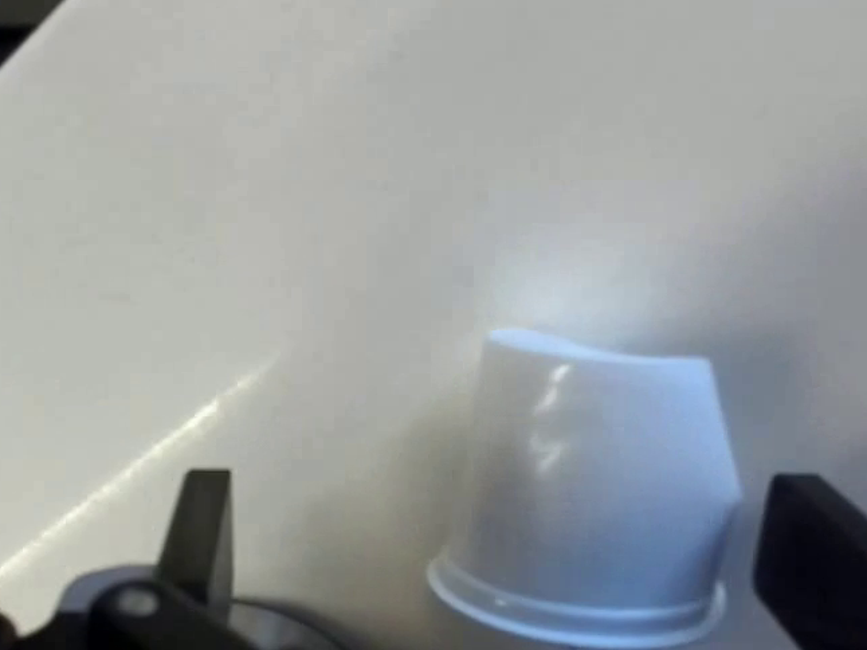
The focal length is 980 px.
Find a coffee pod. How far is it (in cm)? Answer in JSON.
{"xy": [591, 485], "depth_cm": 16.4}
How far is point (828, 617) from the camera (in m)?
0.139
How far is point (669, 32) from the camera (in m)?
0.166
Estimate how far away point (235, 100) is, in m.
0.181
